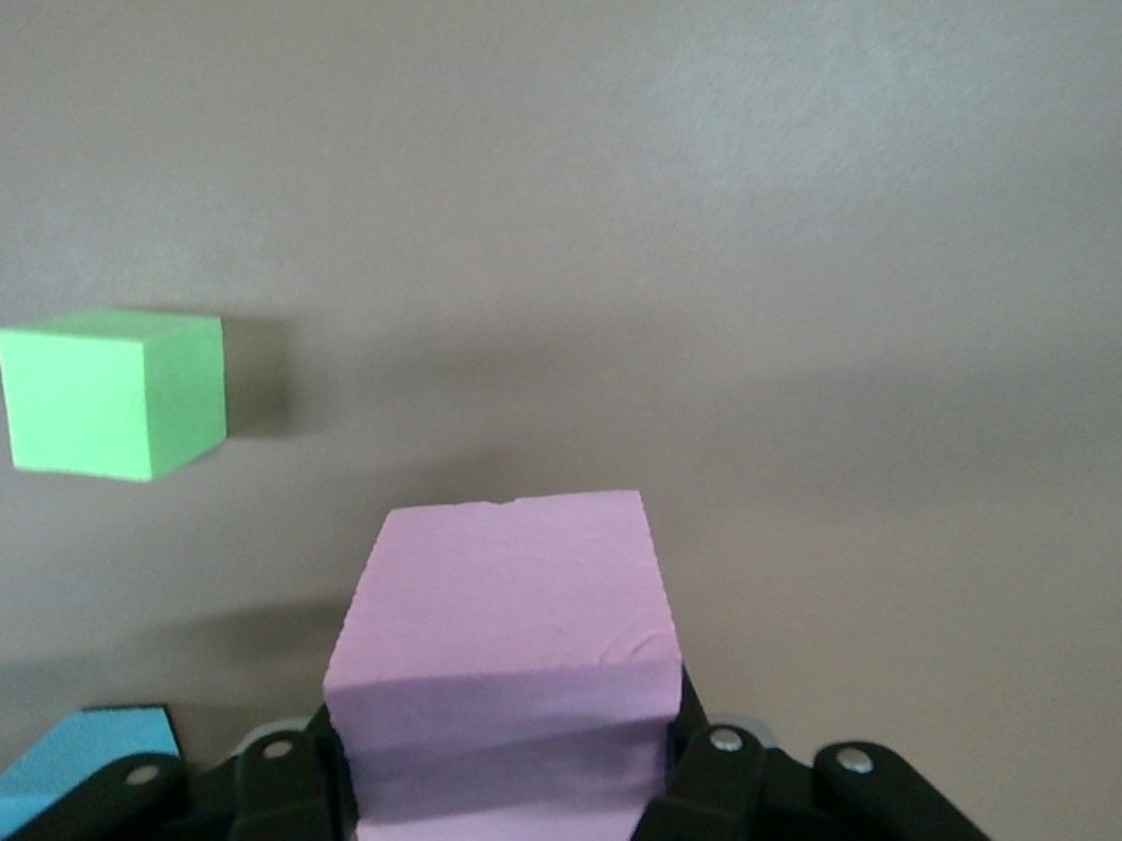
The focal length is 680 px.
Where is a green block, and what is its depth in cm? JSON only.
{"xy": [114, 393], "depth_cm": 26.9}
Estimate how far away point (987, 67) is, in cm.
26.8
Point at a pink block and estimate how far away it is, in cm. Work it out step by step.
Pixel: (504, 682)
Endpoints: (330, 666), (681, 666)
Size in pixels = 681 - 330 = 351 px
True size ≈ 5.9 cm
Distance from the camera = focal length * true size / size in pixels = 680 * 5.9 / 351 = 11.4 cm
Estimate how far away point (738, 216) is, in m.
0.29
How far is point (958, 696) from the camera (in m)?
0.35
